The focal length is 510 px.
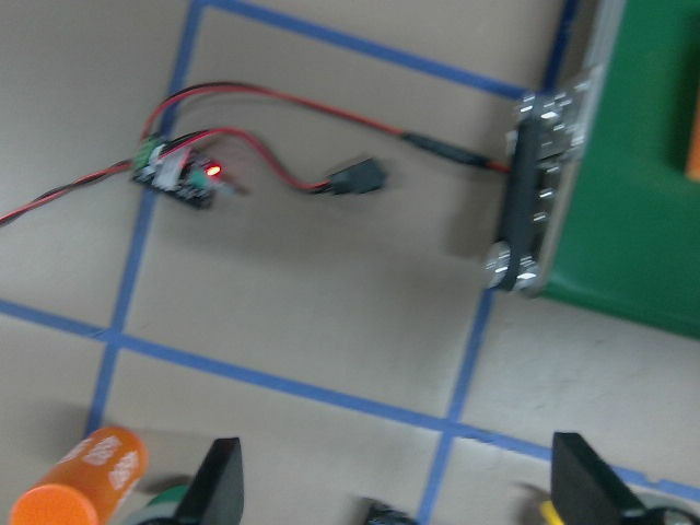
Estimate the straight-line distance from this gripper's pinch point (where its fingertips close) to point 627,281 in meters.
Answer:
0.193

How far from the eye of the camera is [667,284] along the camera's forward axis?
0.284m

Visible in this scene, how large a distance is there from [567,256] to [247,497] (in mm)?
267

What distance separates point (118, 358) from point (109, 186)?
0.116 m

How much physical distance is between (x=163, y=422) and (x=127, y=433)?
0.024 m

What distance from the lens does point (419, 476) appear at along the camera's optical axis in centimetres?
36.1

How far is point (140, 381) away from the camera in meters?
0.348

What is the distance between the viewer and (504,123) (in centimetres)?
34.5

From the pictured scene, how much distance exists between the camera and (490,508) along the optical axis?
1.196 ft

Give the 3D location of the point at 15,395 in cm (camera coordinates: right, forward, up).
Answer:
(-23.0, 34.5, -8.9)

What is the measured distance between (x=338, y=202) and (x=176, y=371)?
0.526ft

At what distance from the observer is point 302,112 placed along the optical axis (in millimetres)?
340

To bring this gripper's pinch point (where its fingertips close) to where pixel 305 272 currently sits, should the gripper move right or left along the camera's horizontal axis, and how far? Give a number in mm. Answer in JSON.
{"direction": "left", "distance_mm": 45}

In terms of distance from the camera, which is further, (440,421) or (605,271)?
(440,421)

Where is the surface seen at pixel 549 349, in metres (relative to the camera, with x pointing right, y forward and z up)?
(0.138, 0.357, -0.060)

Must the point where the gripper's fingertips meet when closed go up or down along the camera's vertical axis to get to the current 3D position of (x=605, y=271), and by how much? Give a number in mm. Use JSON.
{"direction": "up", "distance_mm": 53}

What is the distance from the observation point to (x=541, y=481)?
365mm

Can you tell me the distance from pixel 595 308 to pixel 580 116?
109mm

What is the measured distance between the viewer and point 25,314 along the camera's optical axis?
1.121ft

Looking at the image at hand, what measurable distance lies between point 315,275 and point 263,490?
0.515 ft

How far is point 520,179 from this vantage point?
0.293 metres

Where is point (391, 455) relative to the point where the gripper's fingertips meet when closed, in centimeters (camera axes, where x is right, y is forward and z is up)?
(1.4, 19.9, -7.8)

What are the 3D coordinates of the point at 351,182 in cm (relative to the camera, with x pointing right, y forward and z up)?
(-0.1, 33.2, 5.4)
